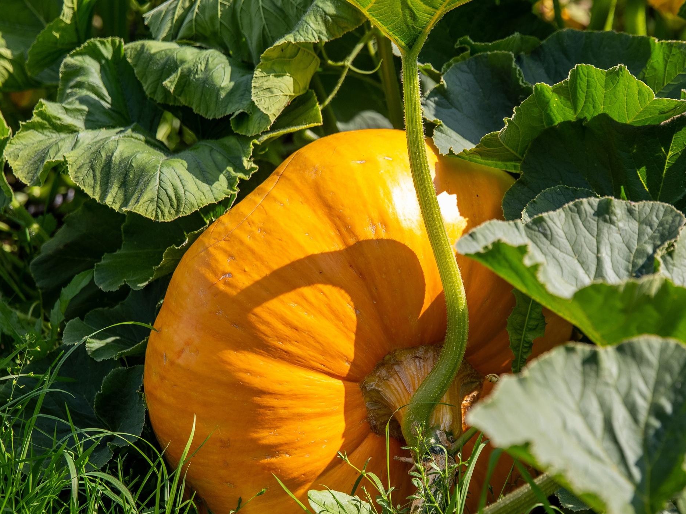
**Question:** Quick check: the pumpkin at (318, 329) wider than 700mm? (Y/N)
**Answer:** N

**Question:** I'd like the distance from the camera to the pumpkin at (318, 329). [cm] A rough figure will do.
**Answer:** About 103cm from the camera.

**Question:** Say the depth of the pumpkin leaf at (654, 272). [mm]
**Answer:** 891mm from the camera.

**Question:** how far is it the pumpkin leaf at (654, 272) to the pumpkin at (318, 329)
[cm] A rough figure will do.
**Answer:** My estimate is 31cm.

